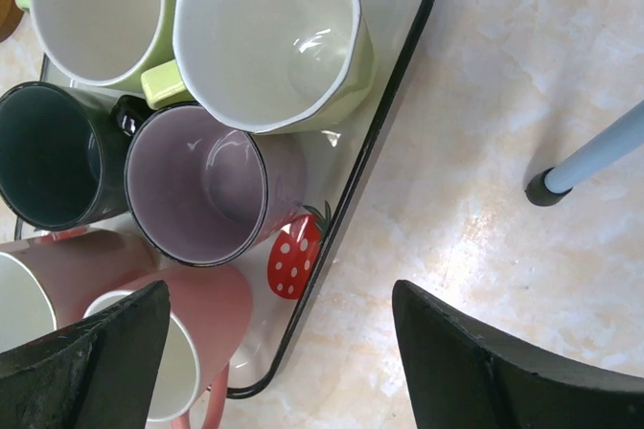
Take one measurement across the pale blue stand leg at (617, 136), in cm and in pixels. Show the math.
Physical size ≈ 1.3 cm
Edge pixels: (609, 125), (629, 152)
Apparent size = sqrt((629 - 609)^2 + (152 - 125)^2) = 34 px
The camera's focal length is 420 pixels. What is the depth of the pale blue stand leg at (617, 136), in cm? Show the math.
Depth = focal length * physical size / apparent size = 420 * 1.3 / 34 = 16.1 cm
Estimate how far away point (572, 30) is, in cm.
23.0
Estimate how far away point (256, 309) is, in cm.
32.5
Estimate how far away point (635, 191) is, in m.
0.236
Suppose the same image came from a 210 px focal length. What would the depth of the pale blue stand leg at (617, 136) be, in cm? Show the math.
Depth = focal length * physical size / apparent size = 210 * 1.3 / 34 = 8.0 cm
